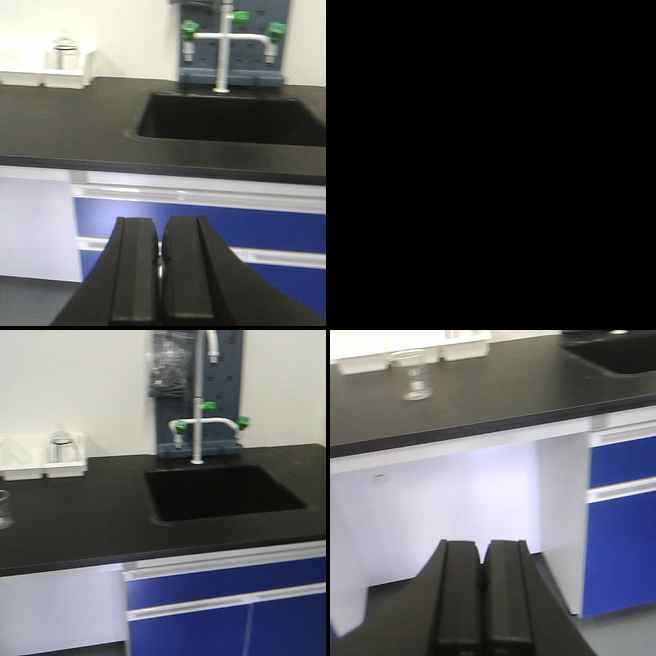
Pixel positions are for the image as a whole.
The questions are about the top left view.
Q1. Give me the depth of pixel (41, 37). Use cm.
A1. 129.4

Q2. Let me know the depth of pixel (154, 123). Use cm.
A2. 111.8

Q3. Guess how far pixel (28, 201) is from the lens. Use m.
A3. 1.160

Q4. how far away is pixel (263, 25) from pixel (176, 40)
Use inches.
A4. 12.3

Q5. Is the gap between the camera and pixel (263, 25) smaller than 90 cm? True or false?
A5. False

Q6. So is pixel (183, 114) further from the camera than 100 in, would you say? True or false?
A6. False

